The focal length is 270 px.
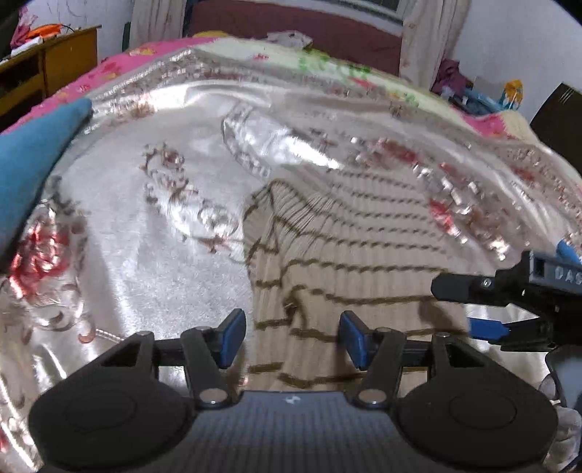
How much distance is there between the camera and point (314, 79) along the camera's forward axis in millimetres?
675

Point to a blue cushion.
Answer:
[32,160]

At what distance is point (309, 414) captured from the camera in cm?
5.4

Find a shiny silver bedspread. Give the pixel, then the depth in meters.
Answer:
(152, 232), 0.208 meters

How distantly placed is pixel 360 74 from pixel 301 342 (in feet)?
3.589

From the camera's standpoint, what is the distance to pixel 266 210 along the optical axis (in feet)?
0.799

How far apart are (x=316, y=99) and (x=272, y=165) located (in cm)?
26.6

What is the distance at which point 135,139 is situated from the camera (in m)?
0.286

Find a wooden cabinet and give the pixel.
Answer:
(47, 62)

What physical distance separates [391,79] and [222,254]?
1.153 m

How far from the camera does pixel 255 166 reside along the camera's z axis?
1.026ft

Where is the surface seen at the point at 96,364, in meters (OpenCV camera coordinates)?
(-0.061, 0.035, 0.063)

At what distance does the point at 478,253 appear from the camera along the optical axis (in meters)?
0.318

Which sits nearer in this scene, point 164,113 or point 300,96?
point 164,113

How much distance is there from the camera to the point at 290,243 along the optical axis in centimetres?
21.8

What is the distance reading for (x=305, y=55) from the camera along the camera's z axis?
93.6cm

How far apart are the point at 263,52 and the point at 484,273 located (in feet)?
3.404

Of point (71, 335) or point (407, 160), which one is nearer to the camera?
point (71, 335)

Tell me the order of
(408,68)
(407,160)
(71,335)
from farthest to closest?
(408,68)
(407,160)
(71,335)

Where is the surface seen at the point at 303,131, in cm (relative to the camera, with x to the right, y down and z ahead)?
(1.9, -19.2, 40.0)
